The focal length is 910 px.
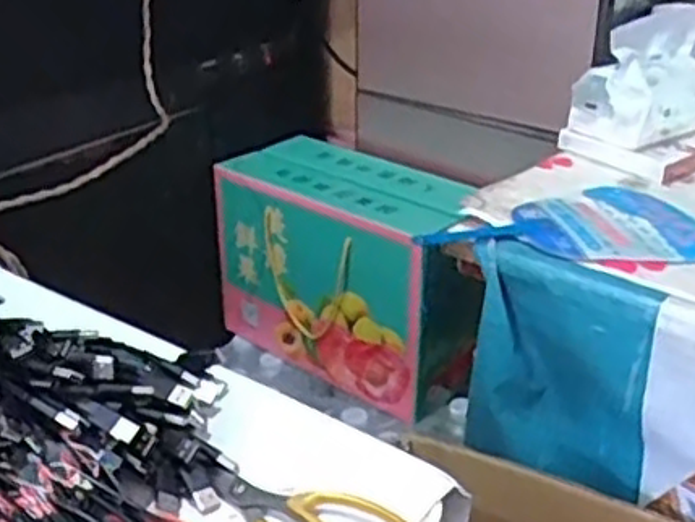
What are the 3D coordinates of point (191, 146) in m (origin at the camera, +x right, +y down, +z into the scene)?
(-0.182, -0.133, 1.069)

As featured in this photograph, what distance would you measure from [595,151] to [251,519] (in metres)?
0.582

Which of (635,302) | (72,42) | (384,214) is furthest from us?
(384,214)

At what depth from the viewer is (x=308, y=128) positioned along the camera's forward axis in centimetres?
120.1

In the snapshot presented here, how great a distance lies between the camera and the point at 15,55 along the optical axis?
0.912 metres

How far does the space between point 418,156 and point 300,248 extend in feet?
0.675

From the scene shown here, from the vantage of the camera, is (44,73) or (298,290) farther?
(298,290)

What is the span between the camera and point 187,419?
0.553 metres

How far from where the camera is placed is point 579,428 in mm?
818

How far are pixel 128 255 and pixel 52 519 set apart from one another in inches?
22.46

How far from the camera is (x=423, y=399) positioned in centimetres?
110.9

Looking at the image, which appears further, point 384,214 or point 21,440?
point 384,214

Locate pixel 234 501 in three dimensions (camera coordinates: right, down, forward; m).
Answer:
(-0.065, 0.138, 0.526)

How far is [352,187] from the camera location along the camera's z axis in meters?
1.063

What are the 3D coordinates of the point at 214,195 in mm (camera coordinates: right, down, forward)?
(-167, -82, 1147)

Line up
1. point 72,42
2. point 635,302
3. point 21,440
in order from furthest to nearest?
1. point 72,42
2. point 635,302
3. point 21,440

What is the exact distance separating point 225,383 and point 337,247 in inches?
16.35

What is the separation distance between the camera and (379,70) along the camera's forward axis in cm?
113.2

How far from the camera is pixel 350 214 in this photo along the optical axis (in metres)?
1.009

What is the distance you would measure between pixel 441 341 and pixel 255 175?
295mm

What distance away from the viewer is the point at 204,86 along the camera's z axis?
1061 mm

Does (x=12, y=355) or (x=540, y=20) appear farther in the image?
(x=540, y=20)

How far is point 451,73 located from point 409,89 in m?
0.061
